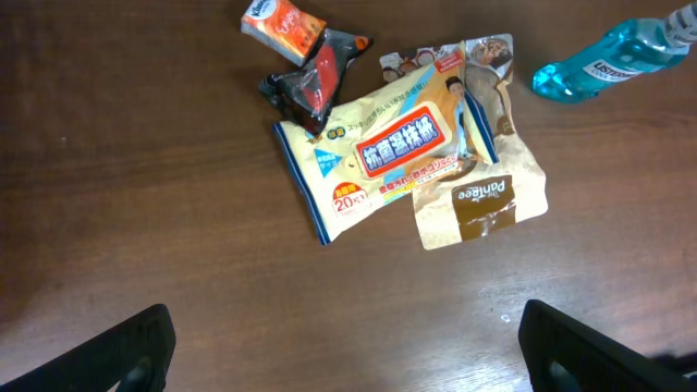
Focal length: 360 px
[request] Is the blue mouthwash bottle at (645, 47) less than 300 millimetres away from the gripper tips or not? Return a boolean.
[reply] False
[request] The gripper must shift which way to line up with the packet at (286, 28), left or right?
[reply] Left.
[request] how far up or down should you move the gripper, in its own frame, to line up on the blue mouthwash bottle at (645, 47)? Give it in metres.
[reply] Up 0.054 metres.
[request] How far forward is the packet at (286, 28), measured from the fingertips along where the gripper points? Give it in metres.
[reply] About 0.326 metres.
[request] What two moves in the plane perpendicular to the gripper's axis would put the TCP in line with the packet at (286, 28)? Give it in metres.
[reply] Left 0.063 metres and up 0.068 metres.
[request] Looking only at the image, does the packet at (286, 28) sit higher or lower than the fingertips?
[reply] Higher.
